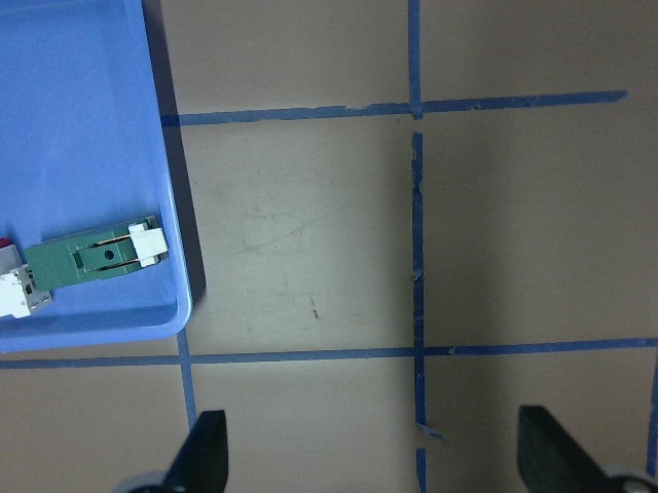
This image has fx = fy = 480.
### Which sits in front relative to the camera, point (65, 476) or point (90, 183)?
point (90, 183)

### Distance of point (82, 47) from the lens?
42.4 cm

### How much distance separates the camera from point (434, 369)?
48.5 cm

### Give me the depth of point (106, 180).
45.0 cm

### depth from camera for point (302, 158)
44.0 cm

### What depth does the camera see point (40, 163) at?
44.9 cm

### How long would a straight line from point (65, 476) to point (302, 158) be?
44.5 cm

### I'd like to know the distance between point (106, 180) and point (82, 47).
11.9 cm

